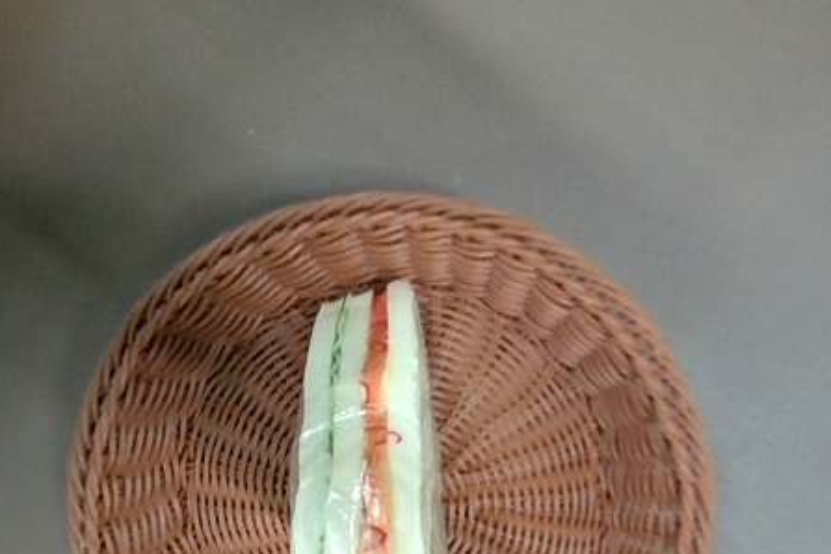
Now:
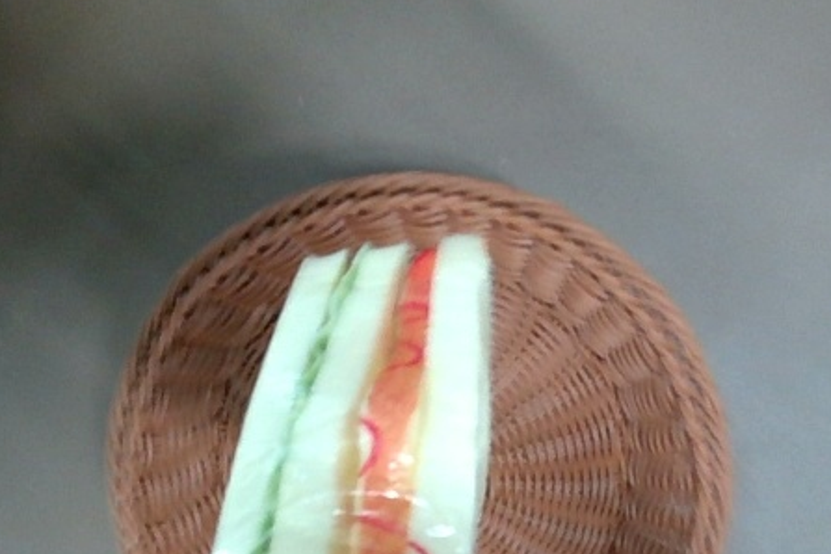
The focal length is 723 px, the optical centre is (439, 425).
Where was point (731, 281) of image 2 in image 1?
[692, 284]
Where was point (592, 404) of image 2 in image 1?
[564, 415]
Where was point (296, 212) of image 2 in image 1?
[253, 238]
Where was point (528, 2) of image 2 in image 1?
[472, 23]
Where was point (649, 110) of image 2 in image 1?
[598, 121]
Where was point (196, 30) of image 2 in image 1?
[139, 66]
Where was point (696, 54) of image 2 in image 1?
[639, 65]
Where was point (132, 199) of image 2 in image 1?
[82, 239]
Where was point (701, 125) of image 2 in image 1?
[650, 133]
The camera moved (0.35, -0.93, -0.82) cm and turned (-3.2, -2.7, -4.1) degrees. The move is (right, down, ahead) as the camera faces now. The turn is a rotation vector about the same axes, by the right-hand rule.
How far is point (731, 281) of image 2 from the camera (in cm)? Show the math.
Match in image 1: (692, 284)
Lens distortion: small
Corrected for the turn = (692, 284) rotated by (3.2, 2.7, 4.1) degrees = (745, 259)
Parallax in y = 259 - 281 = -22 px
Pixels from centre = 259 - 425 = -166 px
Depth = (focal length * move down - pixels from centre * move ahead) / parallax = (723 * (-0.93) - (-166) * (-0.82)) / (-22) = (-672.39 - 136.12) / (-22) = -808.51 / (-22) = 36.8 cm
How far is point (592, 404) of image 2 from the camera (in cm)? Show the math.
Match in image 1: (564, 415)
Lens distortion: small
Corrected for the turn = (564, 415) rotated by (3.2, 2.7, 4.1) degrees = (602, 385)
Parallax in y = 385 - 404 = -19 px
Pixels from centre = 385 - 425 = -40 px
Depth = (focal length * move down - pixels from centre * move ahead) / parallax = (723 * (-0.93) - (-40) * (-0.82)) / (-19) = (-672.39 - 32.8) / (-19) = -705.19 / (-19) = 37.1 cm
